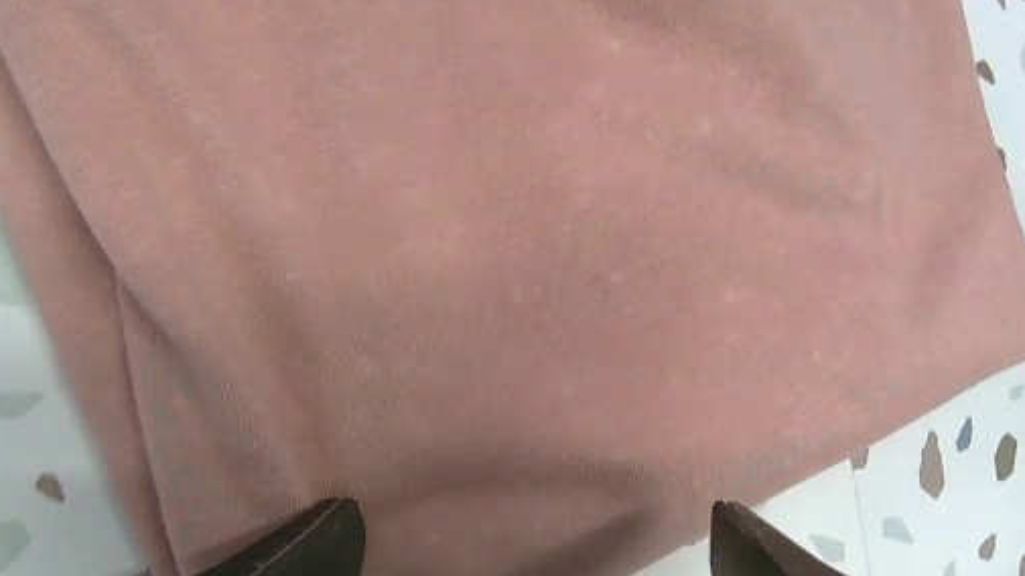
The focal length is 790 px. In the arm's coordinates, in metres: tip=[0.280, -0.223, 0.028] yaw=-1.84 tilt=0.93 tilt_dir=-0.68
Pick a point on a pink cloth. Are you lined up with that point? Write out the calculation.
Pink cloth: pixel (536, 226)
Spot straight below the gripper: (498, 507)
Gap right in the picture ~ 0.007 m
Gap up in the picture ~ 0.058 m
Picture right, in the arm's axes = (cos(yaw), sin(yaw)) = (cos(-1.84), sin(-1.84)) = (-0.266, -0.964)
Picture up, in the arm's axes = (-sin(yaw), cos(yaw)) = (0.964, -0.266)
Move = gap right * picture right + gap up * picture up = 0.007 * (-0.266, -0.964) + 0.058 * (0.964, -0.266) = (0.054, -0.022) m
Goal = tip + move = (0.280, -0.223) + (0.054, -0.022) = (0.334, -0.245) m
Length of the move = sqrt(0.054**2 + (-0.022)**2) = 0.058 m
Lined up (within 0.02 m)? 0.058 >= 0.02, so no
